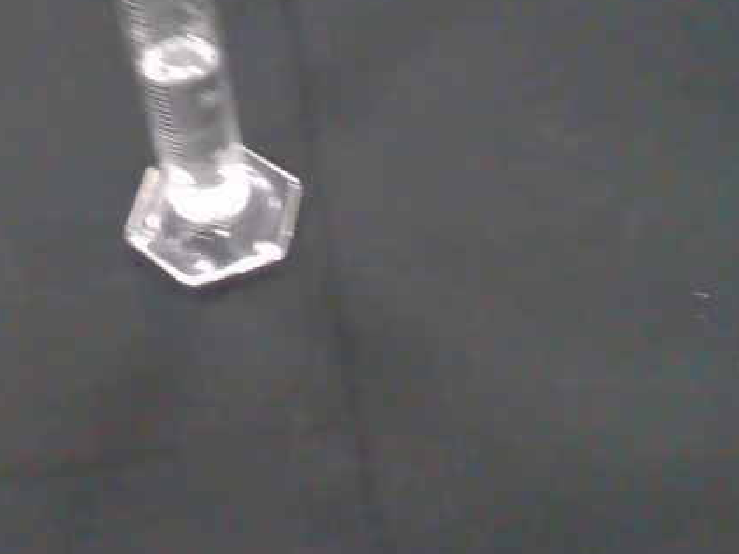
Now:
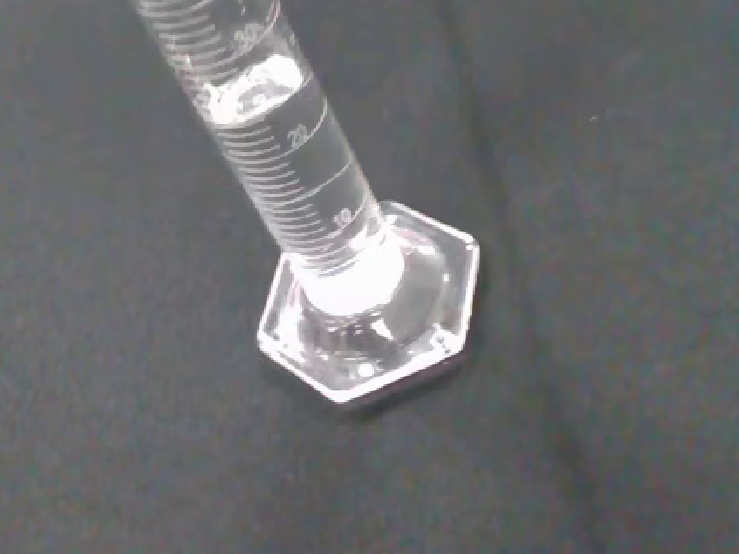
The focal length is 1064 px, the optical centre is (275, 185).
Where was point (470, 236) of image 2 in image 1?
[297, 179]
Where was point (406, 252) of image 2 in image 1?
[251, 183]
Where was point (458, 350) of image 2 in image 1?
[280, 257]
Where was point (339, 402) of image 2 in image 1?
[189, 285]
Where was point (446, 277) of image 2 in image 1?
[274, 204]
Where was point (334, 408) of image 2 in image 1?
[183, 288]
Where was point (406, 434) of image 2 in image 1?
[232, 312]
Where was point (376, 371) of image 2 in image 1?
[218, 265]
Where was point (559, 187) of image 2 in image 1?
[359, 152]
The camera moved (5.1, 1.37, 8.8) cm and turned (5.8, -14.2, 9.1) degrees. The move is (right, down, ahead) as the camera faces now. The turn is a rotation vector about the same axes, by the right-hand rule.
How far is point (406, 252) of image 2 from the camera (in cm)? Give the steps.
Match in image 1: (251, 183)
Lens distortion: small
Without the rotation = (251, 183) rotated by (-5.8, 14.2, -9.1) degrees = (527, 275)
Shift in x = 527 - 406 = 121 px
Pixels from centre = 527 - 275 = 252 px
Depth = (focal length * move right - pixels from centre * move ahead) / shift = (1064 * 5.1 - 252 * 8.8) / 121 = (5426.4 - 2217.6) / 121 = 3208.8 / 121 = 26.5 cm
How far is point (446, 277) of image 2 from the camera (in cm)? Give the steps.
Match in image 1: (274, 204)
Lens distortion: small
Without the rotation = (274, 204) rotated by (-5.8, 14.2, -9.1) degrees = (555, 293)
Shift in x = 555 - 446 = 109 px
Pixels from centre = 555 - 275 = 280 px
Depth = (focal length * move right - pixels from centre * move ahead) / shift = (1064 * 5.1 - 280 * 8.8) / 109 = (5426.4 - 2464) / 109 = 2962.4 / 109 = 27.2 cm
